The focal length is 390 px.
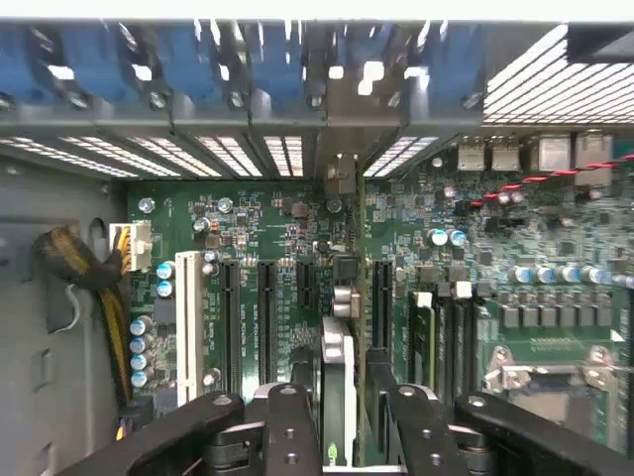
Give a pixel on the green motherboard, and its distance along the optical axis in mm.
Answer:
(555, 249), 215 mm

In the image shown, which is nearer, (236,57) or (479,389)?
(236,57)

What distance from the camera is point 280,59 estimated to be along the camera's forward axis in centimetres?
8.8

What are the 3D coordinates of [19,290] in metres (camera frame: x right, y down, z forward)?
(-0.108, 0.017, 0.140)

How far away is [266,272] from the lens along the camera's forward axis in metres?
0.210

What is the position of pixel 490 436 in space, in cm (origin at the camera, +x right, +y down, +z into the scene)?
(4.1, 4.6, 9.1)

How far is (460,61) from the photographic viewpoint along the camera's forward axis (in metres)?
0.088

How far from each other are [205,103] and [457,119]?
6.7 cm

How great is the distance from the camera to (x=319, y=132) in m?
0.112

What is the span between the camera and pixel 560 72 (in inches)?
4.75

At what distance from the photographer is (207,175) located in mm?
191

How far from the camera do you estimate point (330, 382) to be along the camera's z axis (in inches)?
4.99

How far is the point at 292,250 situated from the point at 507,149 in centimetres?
12.2

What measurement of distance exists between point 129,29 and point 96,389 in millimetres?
171

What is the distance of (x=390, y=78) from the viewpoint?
10.0 cm

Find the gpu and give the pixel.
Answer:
(337, 392)

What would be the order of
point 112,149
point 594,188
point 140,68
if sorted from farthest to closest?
point 594,188 > point 112,149 > point 140,68

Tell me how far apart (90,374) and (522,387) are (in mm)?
225

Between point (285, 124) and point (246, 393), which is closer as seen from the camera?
point (285, 124)
